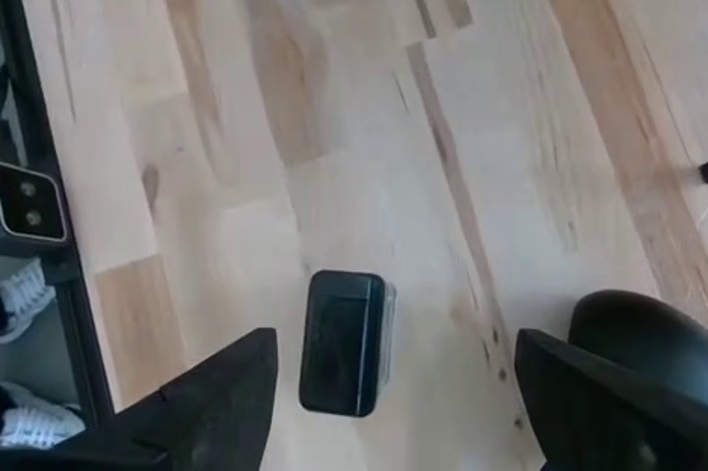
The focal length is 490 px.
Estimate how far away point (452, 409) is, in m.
0.267
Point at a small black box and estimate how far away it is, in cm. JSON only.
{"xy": [347, 341], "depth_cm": 19.5}
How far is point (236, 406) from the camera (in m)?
0.079
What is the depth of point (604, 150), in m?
0.268
